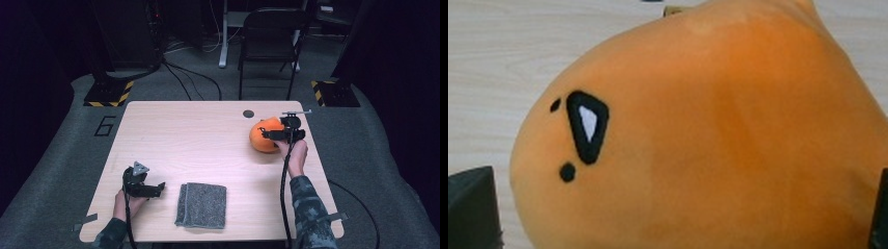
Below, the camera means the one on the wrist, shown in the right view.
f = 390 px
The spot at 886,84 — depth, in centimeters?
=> Somewhere near 22.4 cm.
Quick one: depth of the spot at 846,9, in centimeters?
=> It's 25.4 cm away.
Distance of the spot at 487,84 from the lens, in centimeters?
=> Its depth is about 27.2 cm.
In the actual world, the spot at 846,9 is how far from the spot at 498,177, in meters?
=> I'd say 0.244 m.
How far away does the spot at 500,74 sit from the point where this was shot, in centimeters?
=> Approximately 27.4 cm.
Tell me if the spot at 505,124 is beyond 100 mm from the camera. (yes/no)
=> Yes.
